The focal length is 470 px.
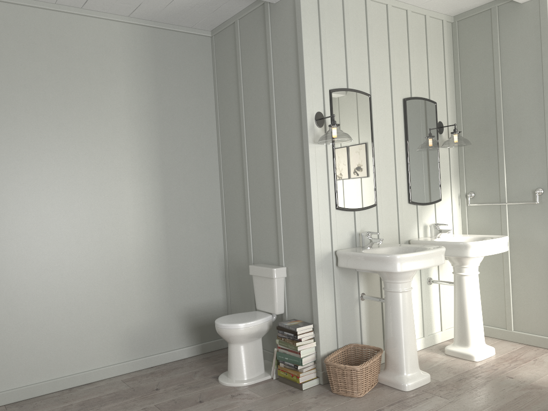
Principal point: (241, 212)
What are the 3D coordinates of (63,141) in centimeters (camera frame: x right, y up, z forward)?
(-129, 52, 344)

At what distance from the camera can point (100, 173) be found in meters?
3.58

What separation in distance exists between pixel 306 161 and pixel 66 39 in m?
1.97

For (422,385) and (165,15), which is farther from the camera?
(165,15)

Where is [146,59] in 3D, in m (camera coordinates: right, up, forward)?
(-0.76, 1.23, 3.80)

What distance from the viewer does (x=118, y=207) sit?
3656 millimetres

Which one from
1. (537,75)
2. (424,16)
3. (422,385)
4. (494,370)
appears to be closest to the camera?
(422,385)

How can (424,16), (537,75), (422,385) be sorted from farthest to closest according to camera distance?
(424,16) > (537,75) > (422,385)

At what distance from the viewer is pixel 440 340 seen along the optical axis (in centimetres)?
395

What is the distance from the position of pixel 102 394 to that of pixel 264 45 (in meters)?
2.77

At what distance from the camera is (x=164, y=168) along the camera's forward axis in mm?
3875

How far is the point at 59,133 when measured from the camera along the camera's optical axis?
342cm

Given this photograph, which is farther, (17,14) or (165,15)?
(165,15)

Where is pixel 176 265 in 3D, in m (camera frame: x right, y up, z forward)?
(-0.53, -0.44, 3.92)

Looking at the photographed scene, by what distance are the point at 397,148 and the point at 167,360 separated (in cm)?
250

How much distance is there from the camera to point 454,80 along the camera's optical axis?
13.6ft

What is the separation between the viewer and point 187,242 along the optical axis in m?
3.98

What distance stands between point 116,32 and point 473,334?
3.56m

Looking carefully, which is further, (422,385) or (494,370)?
(494,370)

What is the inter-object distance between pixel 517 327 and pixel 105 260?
3342 millimetres

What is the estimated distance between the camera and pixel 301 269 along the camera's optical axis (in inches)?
131

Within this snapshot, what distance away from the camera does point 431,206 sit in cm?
394

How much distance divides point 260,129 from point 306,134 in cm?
54
